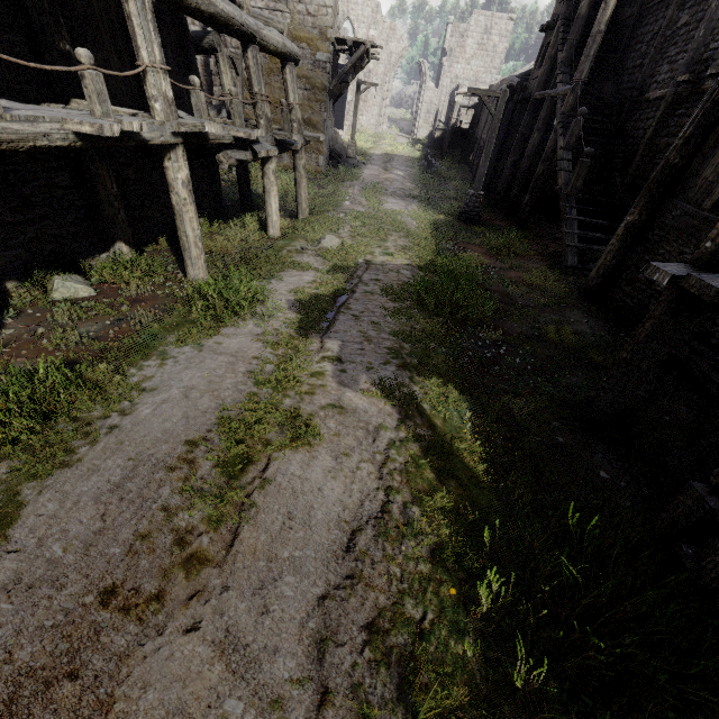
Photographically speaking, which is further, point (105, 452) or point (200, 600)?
point (105, 452)

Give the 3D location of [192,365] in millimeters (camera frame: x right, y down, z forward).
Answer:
(-2224, 82, 4793)

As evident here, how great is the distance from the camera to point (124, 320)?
611 centimetres

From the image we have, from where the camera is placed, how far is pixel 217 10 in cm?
725

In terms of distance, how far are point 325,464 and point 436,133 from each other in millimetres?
43401

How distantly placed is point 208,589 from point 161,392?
7.97 feet

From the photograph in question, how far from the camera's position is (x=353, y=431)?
4.15m

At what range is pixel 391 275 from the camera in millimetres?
8969

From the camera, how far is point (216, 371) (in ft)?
15.7

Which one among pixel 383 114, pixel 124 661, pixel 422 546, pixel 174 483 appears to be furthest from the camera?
pixel 383 114

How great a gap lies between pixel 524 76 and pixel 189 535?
27.2 m

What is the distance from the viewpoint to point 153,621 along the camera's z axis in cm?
243

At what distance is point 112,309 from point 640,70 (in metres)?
18.6

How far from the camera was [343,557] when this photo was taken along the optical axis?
2906mm

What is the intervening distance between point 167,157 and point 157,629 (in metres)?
7.06

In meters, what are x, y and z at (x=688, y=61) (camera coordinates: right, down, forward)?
(9.61, -8.72, 10.52)

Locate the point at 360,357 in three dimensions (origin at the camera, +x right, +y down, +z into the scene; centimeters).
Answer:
(1, -3, 556)

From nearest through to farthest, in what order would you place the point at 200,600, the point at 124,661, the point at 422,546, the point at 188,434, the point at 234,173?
the point at 124,661
the point at 200,600
the point at 422,546
the point at 188,434
the point at 234,173

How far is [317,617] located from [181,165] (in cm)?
733

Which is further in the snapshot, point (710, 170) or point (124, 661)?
point (710, 170)

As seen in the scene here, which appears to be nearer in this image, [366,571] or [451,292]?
[366,571]

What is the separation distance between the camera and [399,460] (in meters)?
3.87

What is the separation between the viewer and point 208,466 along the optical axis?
3510 mm
